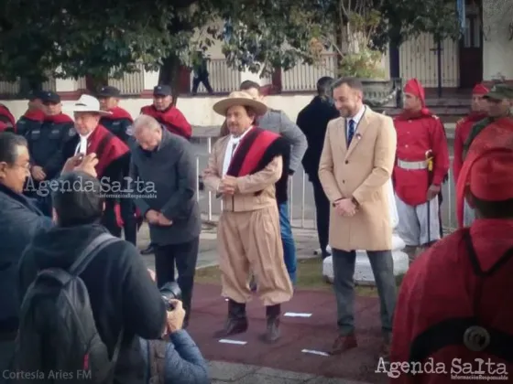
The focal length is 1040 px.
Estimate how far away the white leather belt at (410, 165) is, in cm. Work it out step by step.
Edge pixels: (396, 164), (427, 165)
Physical size ≈ 28.9 cm
Apparent size = √((427 - 396)² + (165 - 164)²) = 31 px
Depth = focal length · physical size / apparent size = 1040 · 28.9 / 31 = 969.5 cm
